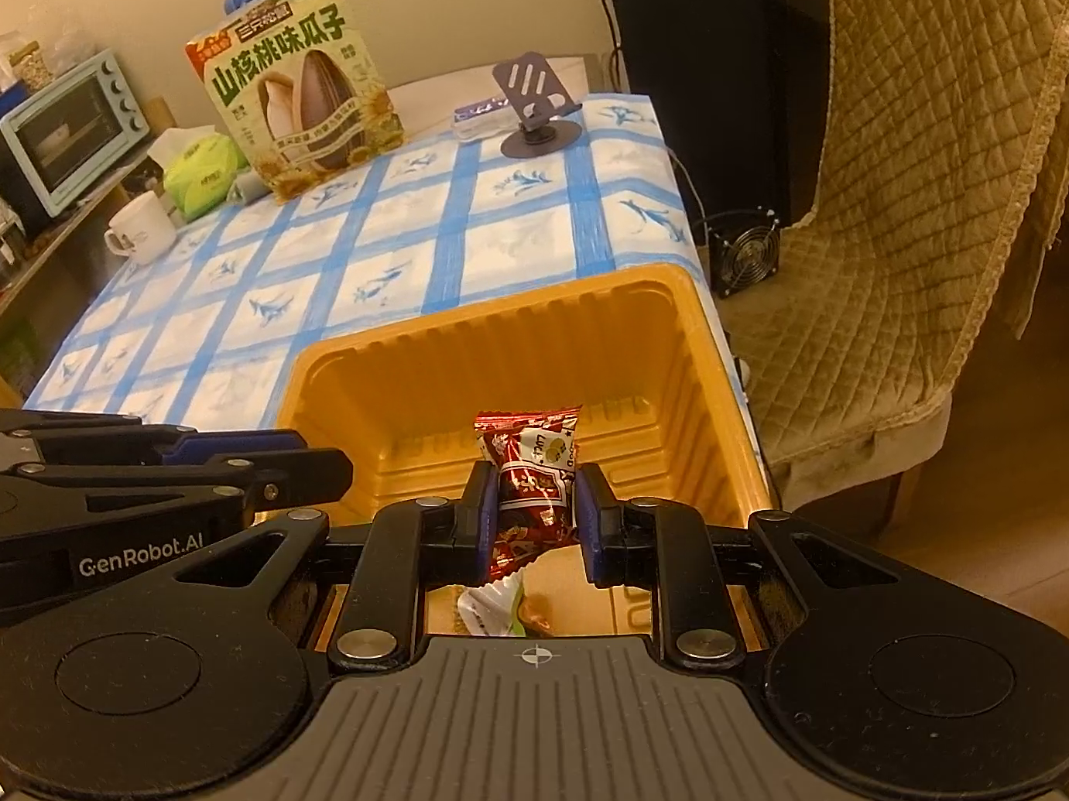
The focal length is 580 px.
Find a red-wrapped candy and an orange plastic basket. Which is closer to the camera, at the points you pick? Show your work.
Red-wrapped candy: at (530, 450), depth ≈ 14.3 cm
Orange plastic basket: at (625, 345), depth ≈ 29.8 cm
Comparison: 14.3 < 29.8
Closer to the camera: red-wrapped candy
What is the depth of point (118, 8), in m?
1.071
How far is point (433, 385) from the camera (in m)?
0.312
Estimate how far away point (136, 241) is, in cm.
66.8
